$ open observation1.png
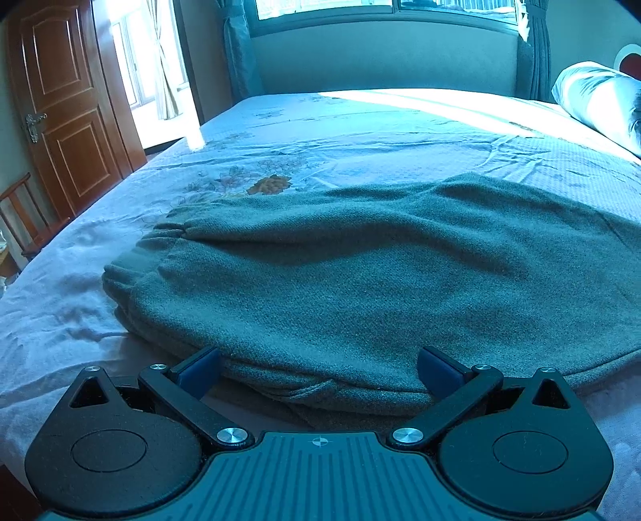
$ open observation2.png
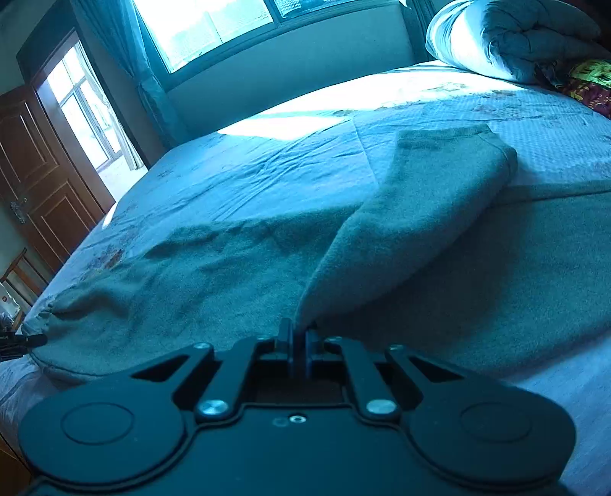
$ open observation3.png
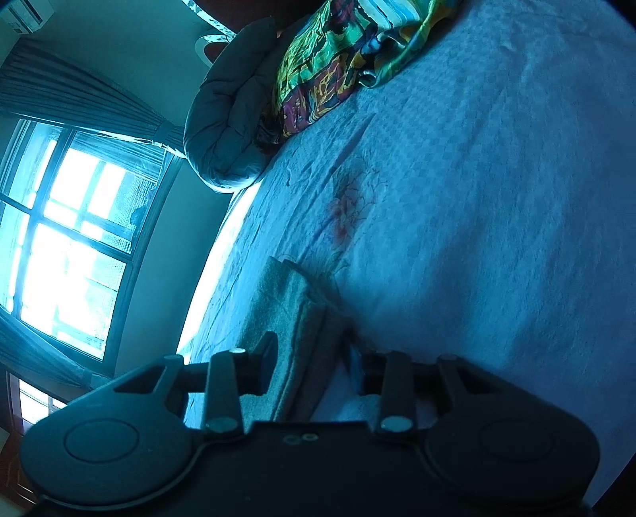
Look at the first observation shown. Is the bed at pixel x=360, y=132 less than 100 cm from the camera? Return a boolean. true
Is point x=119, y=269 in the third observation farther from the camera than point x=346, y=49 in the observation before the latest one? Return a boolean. true
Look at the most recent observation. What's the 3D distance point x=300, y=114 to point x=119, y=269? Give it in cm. 187.4
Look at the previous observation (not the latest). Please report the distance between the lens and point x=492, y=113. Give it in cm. 35.6
